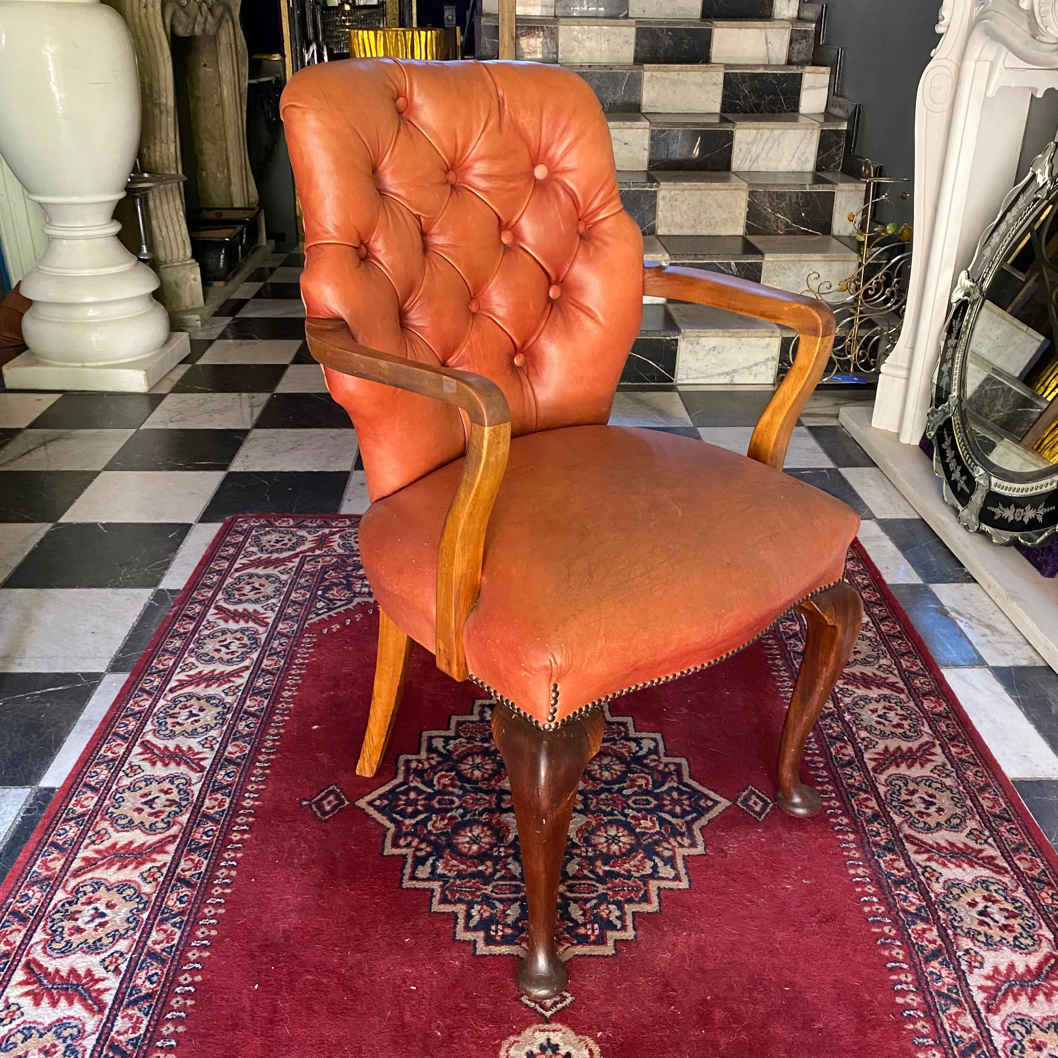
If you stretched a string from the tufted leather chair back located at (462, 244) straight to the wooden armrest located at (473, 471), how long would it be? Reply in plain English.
About 0.44m.

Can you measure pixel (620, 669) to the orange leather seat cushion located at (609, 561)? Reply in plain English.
0.12m or so.

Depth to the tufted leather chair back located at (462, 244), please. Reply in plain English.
Roughly 2.03m from the viewpoint.

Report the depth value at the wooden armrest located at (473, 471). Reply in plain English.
It's roughly 1.71m from the lens.

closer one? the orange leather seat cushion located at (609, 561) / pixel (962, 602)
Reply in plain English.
The orange leather seat cushion located at (609, 561), by the look of it.

